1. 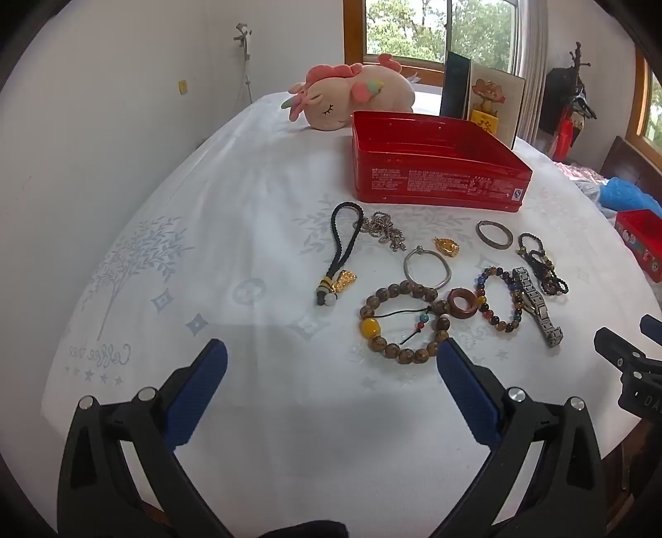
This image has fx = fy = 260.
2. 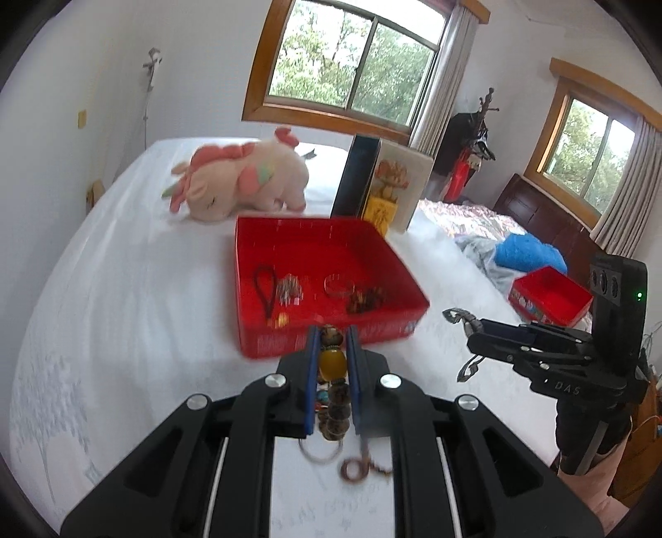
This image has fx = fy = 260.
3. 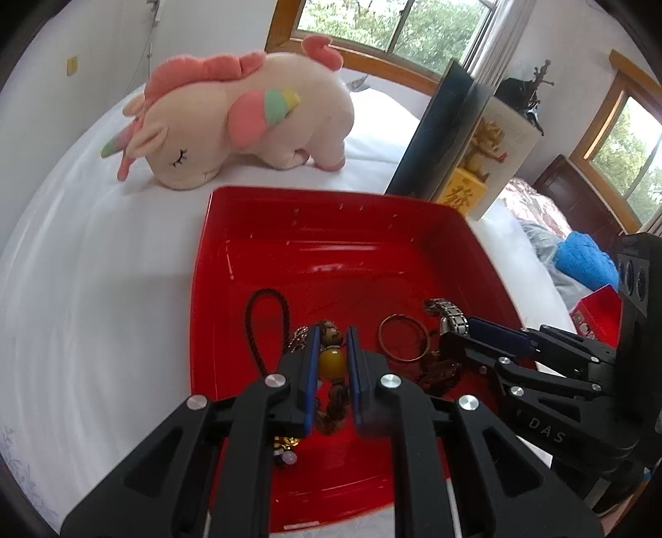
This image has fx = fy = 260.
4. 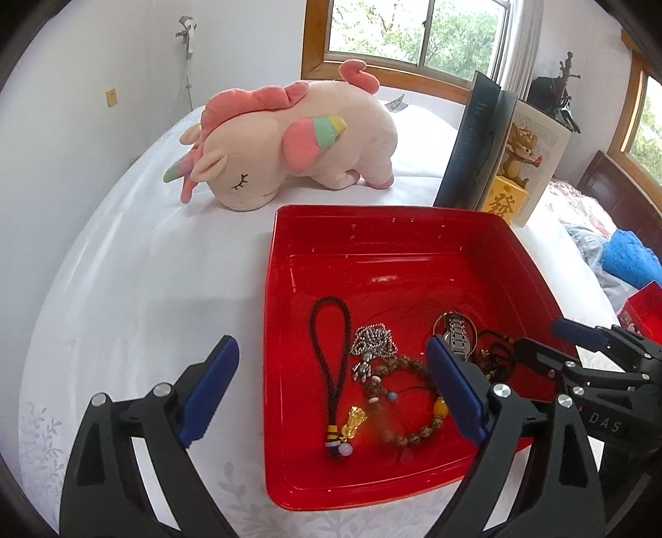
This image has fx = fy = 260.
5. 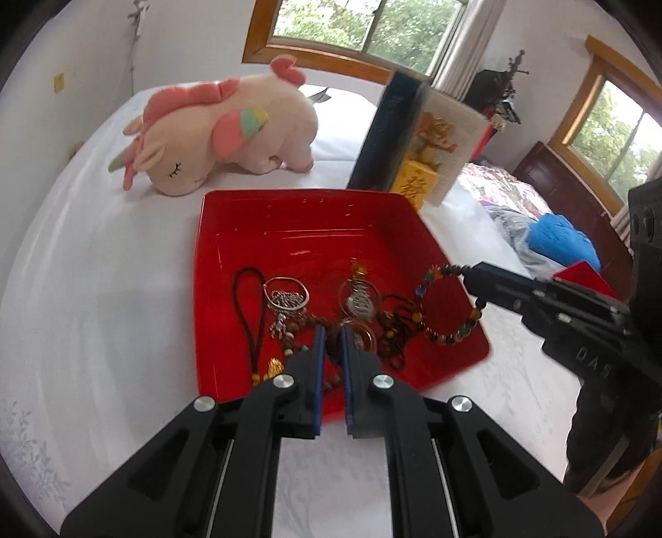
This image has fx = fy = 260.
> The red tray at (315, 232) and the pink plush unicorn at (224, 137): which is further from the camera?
The red tray, I'd say.
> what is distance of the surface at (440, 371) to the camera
Roughly 25.0 cm from the viewpoint.
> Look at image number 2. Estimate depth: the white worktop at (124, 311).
It's about 26.9 cm away.
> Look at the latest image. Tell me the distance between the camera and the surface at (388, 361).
24.4 cm.
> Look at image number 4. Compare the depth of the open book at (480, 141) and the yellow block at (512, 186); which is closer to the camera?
the open book
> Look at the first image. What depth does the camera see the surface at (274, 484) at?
Estimated at 11.8 cm.
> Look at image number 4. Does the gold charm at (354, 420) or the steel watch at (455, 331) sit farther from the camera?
I think the steel watch.
